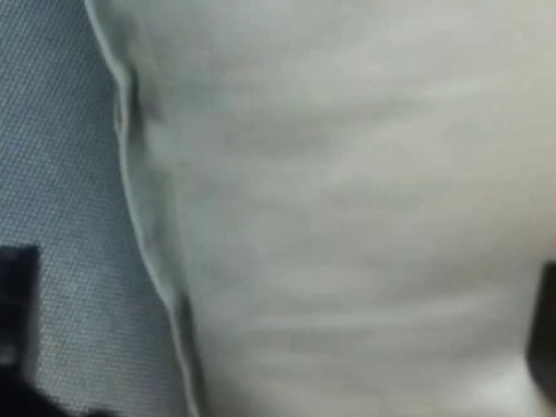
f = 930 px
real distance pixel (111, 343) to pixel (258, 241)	88 mm
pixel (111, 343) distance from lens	256 mm
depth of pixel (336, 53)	173 mm
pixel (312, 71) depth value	174 mm
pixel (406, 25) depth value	171 mm
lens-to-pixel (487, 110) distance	174 mm
